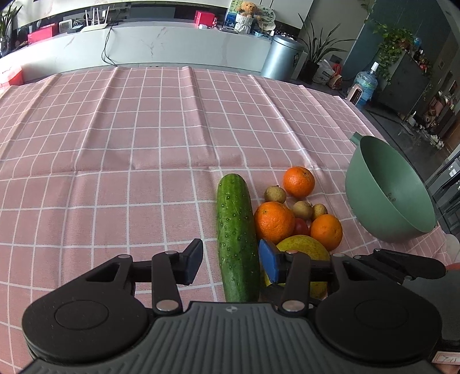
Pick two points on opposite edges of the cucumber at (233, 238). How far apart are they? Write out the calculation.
Actual span ≈ 3.7 cm
Endpoints: (217, 241), (256, 235)
Apparent span = √((256 − 217)² + (241 − 235)²) = 39 px
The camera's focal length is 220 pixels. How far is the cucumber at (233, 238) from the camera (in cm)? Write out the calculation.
Depth = focal length × actual span / apparent span = 220 × 3.7 / 39 = 20.9 cm
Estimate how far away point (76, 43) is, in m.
0.94
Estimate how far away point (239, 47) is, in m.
1.43
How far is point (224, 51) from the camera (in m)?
1.44
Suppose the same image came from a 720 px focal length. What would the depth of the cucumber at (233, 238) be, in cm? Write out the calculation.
Depth = focal length × actual span / apparent span = 720 × 3.7 / 39 = 68.3 cm
